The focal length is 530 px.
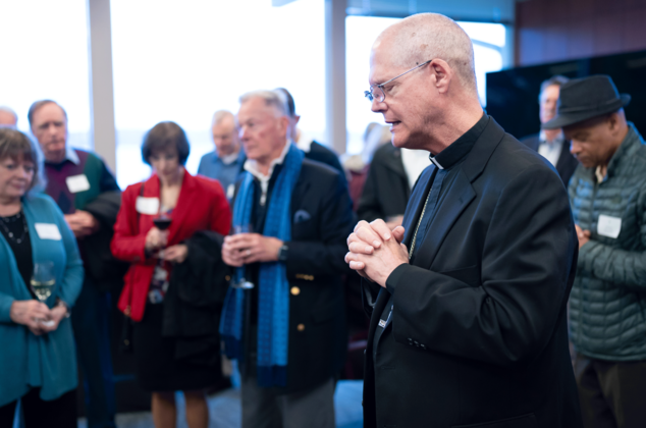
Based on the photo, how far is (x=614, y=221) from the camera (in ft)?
6.59

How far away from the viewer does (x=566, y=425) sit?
1202 mm

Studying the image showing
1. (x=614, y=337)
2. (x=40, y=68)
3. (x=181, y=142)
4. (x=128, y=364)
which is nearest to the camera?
(x=614, y=337)

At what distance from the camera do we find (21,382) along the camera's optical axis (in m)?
2.08

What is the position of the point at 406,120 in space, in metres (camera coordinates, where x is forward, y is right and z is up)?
(1.24, 0.19, 0.22)

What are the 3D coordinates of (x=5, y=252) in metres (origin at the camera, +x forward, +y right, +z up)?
(2.10, -1.27, -0.15)

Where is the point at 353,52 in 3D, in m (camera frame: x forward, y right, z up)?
(7.38, 0.42, 2.26)

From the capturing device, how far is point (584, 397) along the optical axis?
7.22 feet

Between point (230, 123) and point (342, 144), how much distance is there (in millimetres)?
2933

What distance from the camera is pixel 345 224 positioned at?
2.40 meters

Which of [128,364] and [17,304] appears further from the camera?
[128,364]

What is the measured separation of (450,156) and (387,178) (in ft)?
5.77

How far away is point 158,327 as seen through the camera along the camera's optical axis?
2.56 m

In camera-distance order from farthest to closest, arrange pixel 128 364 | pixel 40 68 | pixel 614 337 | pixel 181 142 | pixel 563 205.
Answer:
pixel 40 68, pixel 128 364, pixel 181 142, pixel 614 337, pixel 563 205

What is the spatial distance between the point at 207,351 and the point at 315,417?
0.62m

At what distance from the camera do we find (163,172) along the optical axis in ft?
8.75

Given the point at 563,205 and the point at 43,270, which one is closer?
the point at 563,205

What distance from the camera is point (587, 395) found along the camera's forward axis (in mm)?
2188

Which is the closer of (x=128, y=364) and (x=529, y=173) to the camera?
(x=529, y=173)

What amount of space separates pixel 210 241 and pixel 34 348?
0.86 meters

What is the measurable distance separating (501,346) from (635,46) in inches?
285

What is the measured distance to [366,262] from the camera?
1.22m

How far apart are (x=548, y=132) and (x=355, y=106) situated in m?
4.38
